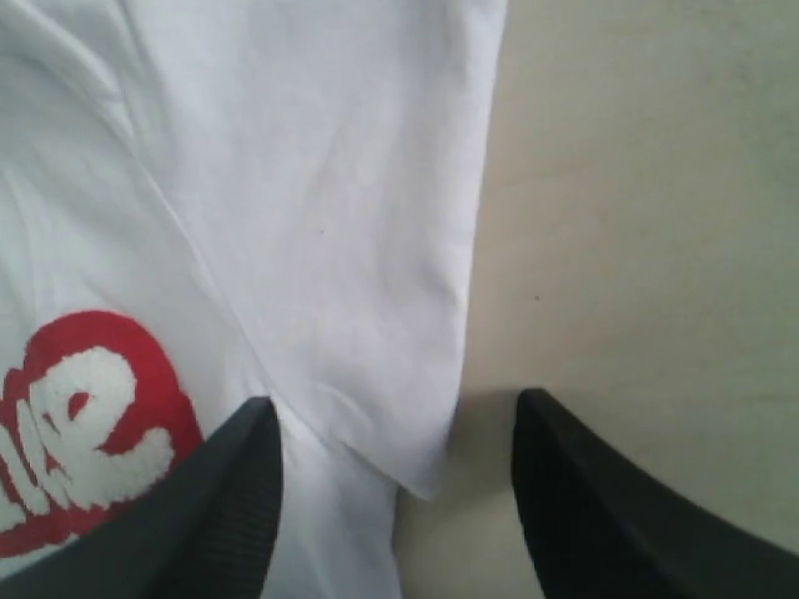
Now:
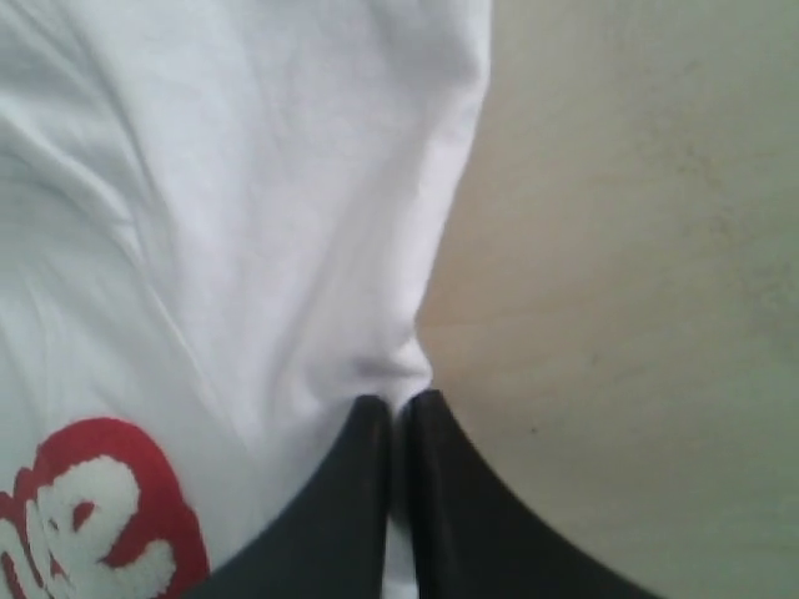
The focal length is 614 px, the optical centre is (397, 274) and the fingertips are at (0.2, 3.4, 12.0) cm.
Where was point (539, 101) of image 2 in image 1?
out of view
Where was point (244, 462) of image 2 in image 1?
[240, 342]
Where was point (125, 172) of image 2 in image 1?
[116, 38]
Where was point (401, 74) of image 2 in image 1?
out of view
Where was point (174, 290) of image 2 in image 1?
[168, 169]
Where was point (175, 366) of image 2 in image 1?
[171, 250]
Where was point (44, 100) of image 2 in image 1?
out of view
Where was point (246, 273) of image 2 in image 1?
[245, 151]
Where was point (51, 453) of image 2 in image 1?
[42, 346]
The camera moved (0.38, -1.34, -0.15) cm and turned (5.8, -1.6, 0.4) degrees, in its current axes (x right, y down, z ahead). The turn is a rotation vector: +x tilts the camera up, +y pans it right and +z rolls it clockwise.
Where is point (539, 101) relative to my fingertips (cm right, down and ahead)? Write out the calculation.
Same point in image 1: out of view, so can't triangulate
Estimated depth ≈ 10.5 cm
Right of the camera = (x - centre x) * depth / focal length = (539 - 397) * 10.5 / 614 = 2.4 cm
Down from the camera = (y - centre y) * depth / focal length = (101 - 274) * 10.5 / 614 = -3.0 cm
Offset = (right, down, depth) - fingertips = (2.4, -3.0, 10.5) - (0.2, 3.4, 12.0) = (2.2, -6.4, -1.5) cm
Is that point where the fingertips would close? no
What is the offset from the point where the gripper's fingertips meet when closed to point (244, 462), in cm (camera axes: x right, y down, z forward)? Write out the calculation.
Same point in image 1: (240, 342)
Lens distortion: small
Corrected for the turn = (240, 342) rotated by (-5.8, 1.6, -0.4) degrees = (256, 406)
Shift in y = 406 - 462 = -56 px
Pixels from centre = 406 - 274 = 132 px
Depth = (focal length * move down - pixels from centre * move ahead) / shift = (614 * (-1.34) - 132 * (-0.15)) / (-56) = (-822.76 - (-19.8)) / (-56) = -802.96 / (-56) = 14.3 cm
Right of the camera = (x - centre x) * depth / focal length = (244 - 397) * 14.3 / 614 = -3.6 cm
Down from the camera = (y - centre y) * depth / focal length = (462 - 274) * 14.3 / 614 = 4.4 cm
Offset = (right, down, depth) - fingertips = (-3.6, 4.4, 14.3) - (0.2, 3.4, 12.0) = (-3.8, 1.0, 2.3) cm
Is that point where the fingertips would close? no
